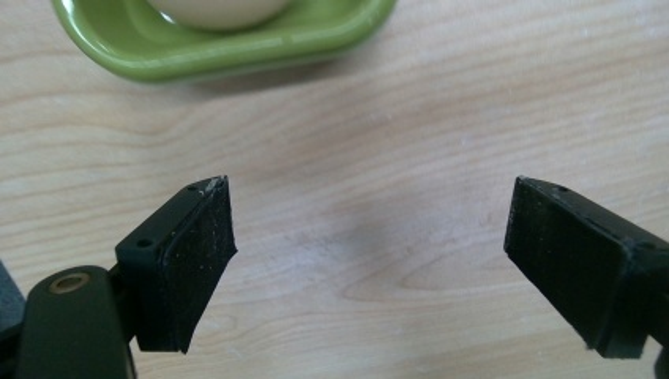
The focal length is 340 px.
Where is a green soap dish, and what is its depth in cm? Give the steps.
Pixel: (147, 49)
Edge pixels: (74, 41), (360, 41)
Apparent span = 360 − 74 = 286 px
Actual span ≈ 7.6 cm
Distance from the camera = focal length × actual span / apparent span = 340 × 7.6 / 286 = 9.0 cm
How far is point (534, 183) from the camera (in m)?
0.088
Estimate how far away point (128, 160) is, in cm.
13.9
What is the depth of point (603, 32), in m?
0.128
